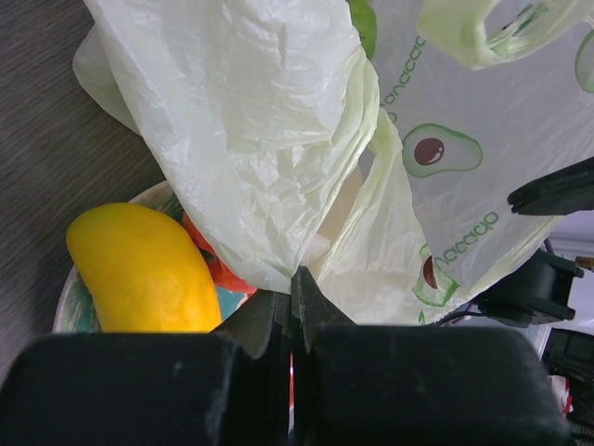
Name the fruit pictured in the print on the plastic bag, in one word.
Avocado
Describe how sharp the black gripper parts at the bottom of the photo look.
The black gripper parts at the bottom look blurry and out of focus.
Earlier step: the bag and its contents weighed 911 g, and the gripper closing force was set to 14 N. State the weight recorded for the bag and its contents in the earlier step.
The bag and its contents weighed 911 g.
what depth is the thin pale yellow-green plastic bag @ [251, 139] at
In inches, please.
5.2 inches
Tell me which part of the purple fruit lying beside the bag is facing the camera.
The fruit beside the bag is yellow-orange, not purple.
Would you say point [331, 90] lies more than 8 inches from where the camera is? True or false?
False
